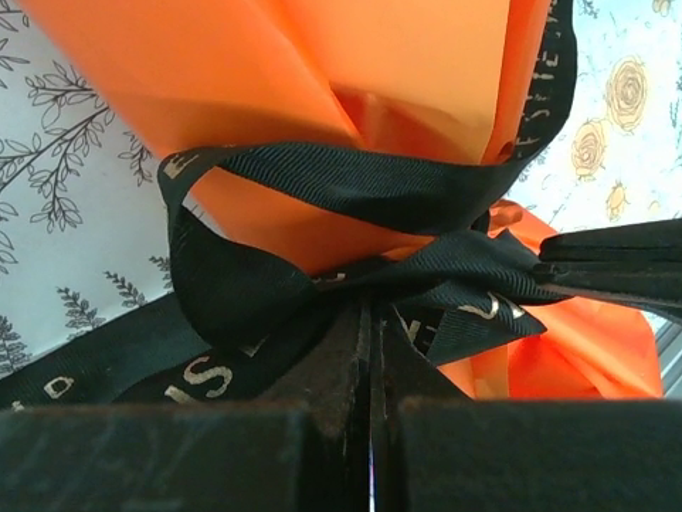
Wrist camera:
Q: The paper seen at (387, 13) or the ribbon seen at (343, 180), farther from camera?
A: ribbon
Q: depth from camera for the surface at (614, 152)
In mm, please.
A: 276
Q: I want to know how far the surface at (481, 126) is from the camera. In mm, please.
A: 116
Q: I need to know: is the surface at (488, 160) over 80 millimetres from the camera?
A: Yes
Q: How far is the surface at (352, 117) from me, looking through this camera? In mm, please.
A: 113
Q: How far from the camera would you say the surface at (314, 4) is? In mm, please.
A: 95
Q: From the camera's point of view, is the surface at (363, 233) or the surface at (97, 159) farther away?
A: surface at (97, 159)
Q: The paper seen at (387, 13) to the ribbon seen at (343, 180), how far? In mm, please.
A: 35
